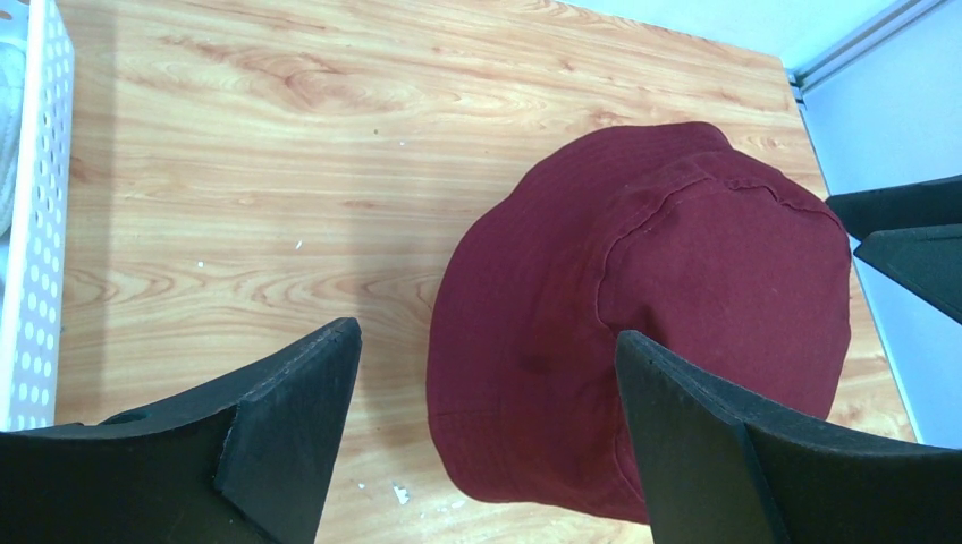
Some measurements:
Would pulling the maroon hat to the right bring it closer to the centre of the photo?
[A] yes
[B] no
B
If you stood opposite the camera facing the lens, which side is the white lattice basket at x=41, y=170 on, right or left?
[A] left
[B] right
B
